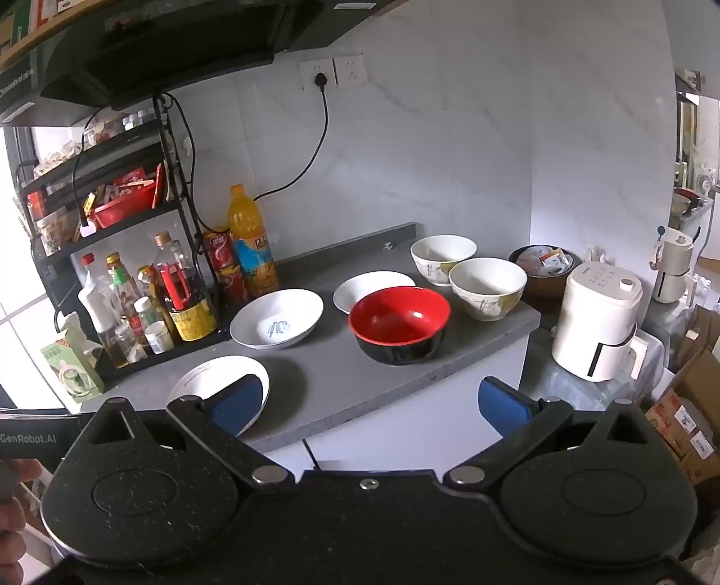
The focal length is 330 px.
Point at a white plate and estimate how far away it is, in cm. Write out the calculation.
Position in the image: (283, 317)
Opposite edges: (231, 336), (323, 305)
Size in the image = sqrt((323 - 231)^2 + (336 - 305)^2) = 97 px
Physical size ≈ 19.5 cm
Distance = focal length * physical size / size in the image = 330 * 19.5 / 97 = 66.3 cm
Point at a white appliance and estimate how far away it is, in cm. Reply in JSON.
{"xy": [596, 336], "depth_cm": 62.0}
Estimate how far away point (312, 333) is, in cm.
63.6
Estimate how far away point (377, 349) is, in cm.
47.0
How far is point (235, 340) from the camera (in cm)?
58.9
